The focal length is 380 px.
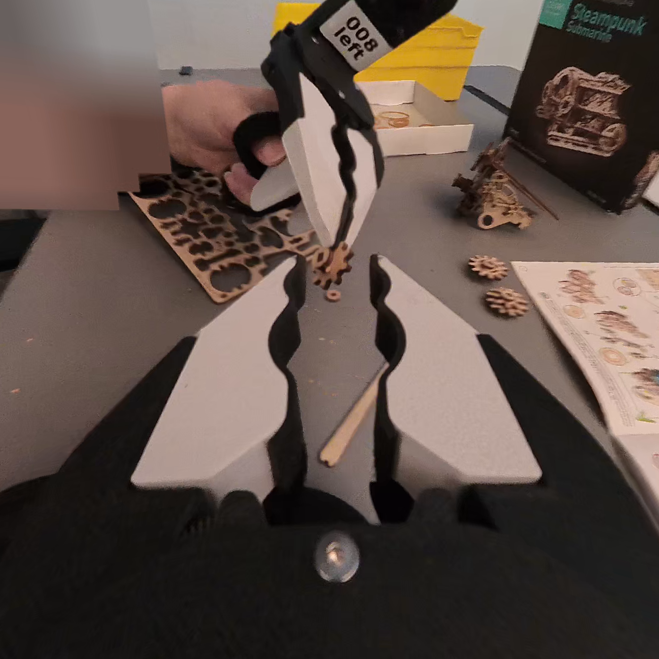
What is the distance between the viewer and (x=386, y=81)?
532 mm

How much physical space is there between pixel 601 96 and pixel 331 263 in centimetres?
37.5

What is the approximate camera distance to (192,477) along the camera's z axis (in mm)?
67

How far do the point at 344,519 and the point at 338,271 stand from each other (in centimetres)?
10.5

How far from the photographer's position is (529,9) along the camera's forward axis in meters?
2.51

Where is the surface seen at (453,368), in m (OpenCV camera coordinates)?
(0.028, 0.008, 0.085)

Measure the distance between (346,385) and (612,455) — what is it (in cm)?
14.8

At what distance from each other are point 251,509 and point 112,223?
0.34 m

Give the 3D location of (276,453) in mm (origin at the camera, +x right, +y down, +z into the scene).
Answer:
(-10, 22, 74)

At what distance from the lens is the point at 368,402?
0.720 feet

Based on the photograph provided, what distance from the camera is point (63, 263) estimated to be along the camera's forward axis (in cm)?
29.4

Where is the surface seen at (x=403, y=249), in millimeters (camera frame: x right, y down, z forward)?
(64, -71, 318)

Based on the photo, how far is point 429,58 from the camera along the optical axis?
519 mm

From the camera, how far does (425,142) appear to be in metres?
0.43

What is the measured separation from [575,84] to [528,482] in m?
0.46

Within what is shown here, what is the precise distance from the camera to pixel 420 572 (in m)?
0.05

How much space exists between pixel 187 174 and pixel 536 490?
379 mm

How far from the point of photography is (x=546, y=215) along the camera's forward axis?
0.36 metres
